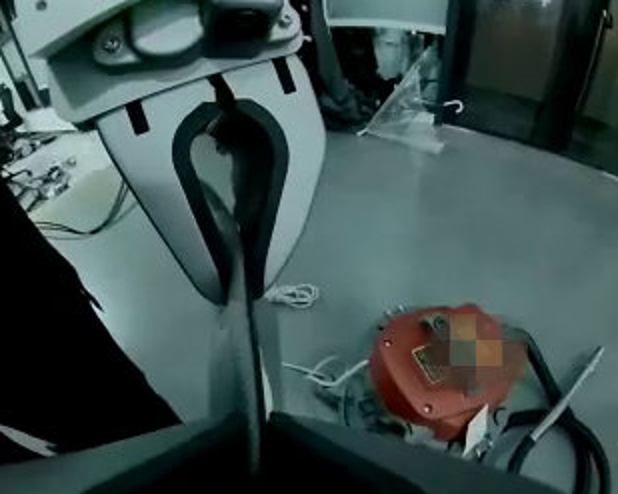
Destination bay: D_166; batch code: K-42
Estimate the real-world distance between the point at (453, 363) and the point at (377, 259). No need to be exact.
0.8 m

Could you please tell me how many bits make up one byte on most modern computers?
Eight bits

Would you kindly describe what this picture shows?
A gripper's-eye view of a grey floor shows a red machine with a thick black hose or cable, a bundle of white cord, and a pale grey device part close to the camera.

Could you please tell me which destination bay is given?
The destination bay is D_166.

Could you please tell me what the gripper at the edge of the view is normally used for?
It is normally used for grasping and holding objects.

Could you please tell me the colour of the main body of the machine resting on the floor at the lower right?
Red, or orange-red

